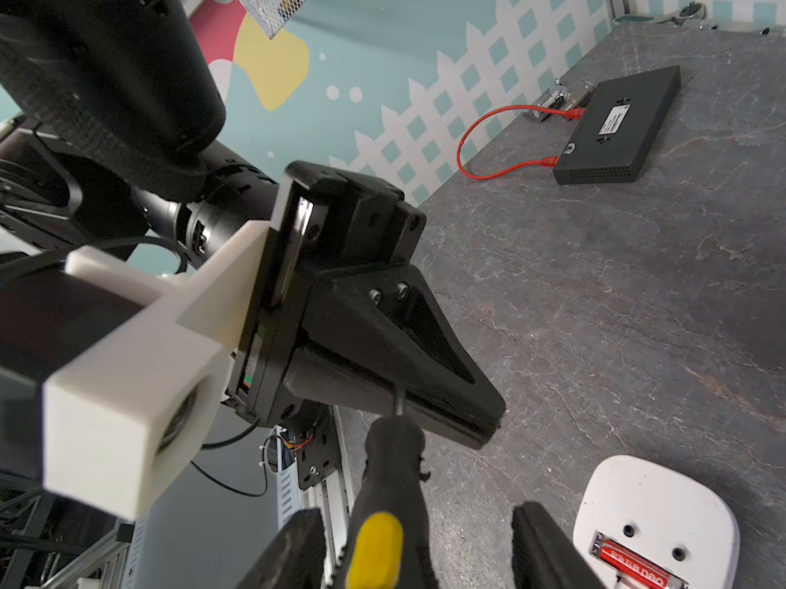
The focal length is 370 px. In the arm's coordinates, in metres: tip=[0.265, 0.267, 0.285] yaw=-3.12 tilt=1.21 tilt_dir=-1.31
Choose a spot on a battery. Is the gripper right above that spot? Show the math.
Battery: pixel (609, 551)
Where the gripper would land: (419, 537)
Error right in the picture ≈ 0.011 m
Error up in the picture ≈ 0.031 m (measured parallel to the ground, though from here the point appears below the landing spot)
Picture right, in the arm's axes = (cos(yaw), sin(yaw)) = (cos(-3.12), sin(-3.12)) = (-1.000, -0.022)
Picture up, in the arm's axes = (-sin(yaw), cos(yaw)) = (0.022, -1.000)
Move = error right · picture right + error up · picture up = 0.011 · (-1.000, -0.022) + 0.031 · (0.022, -1.000) = (-0.010, -0.031) m
Goal = tip + move = (0.265, 0.267) + (-0.010, -0.031) = (0.255, 0.236) m
Distance to move = √((-0.010)² + (-0.031)²) = 0.033 m
Lined up (within 0.02 m)? 0.033 ≥ 0.02, so no
